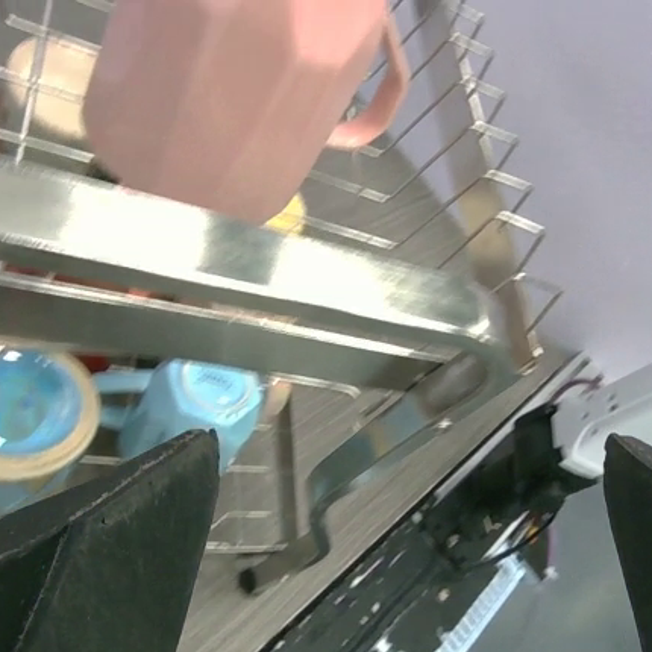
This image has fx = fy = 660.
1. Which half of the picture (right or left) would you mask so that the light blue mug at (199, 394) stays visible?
Right.
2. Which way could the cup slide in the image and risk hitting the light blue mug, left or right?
Right.
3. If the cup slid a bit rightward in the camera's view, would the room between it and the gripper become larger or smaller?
Smaller.
